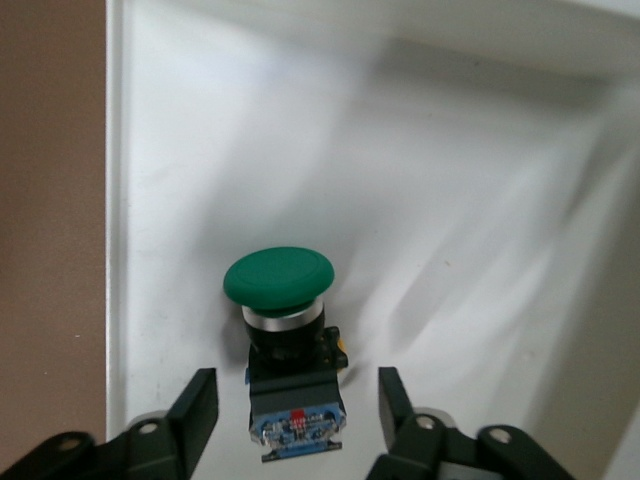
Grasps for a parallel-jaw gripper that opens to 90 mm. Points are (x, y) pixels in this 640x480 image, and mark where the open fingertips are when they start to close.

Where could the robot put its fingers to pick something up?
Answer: [[222, 347], [364, 323]]

